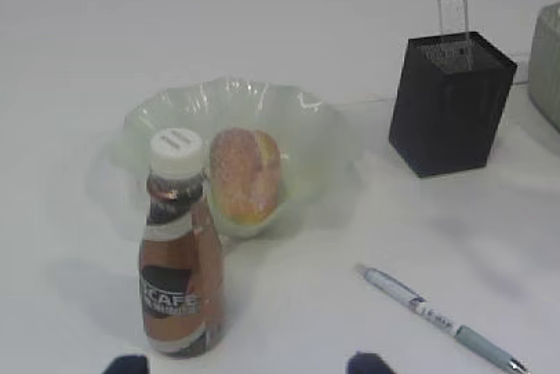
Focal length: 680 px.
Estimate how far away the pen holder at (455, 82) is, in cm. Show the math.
True span ≈ 13.0 cm
Edge pixels: (436, 174), (466, 35)
Span in pixels = sqrt((466 - 436)^2 + (174 - 35)^2) = 142 px
Depth = focal length * true span / span in pixels = 680 * 13.0 / 142 = 62.3 cm
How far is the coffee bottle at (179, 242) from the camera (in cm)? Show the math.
True span ≈ 4.9 cm
Edge pixels: (142, 242), (218, 242)
Span in pixels = 218 - 142 = 76 px
Depth = focal length * true span / span in pixels = 680 * 4.9 / 76 = 43.8 cm
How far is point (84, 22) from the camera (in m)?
0.904
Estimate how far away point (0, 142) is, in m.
0.687
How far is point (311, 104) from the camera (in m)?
0.659
